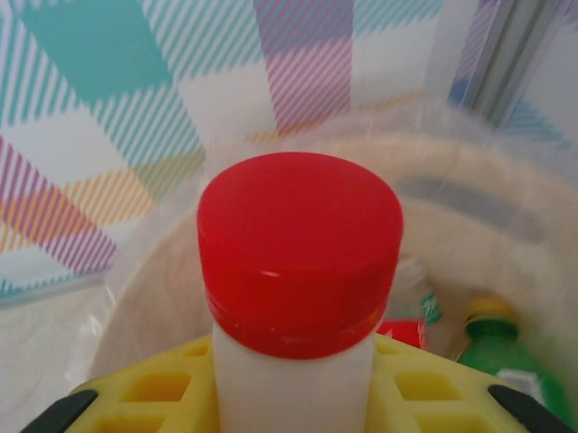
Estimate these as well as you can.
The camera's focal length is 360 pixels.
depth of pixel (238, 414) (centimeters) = 7
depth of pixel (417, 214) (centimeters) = 25
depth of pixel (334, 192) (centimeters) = 6
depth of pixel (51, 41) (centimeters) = 28
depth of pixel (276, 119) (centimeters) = 40
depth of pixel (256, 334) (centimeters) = 6
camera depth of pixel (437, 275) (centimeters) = 28
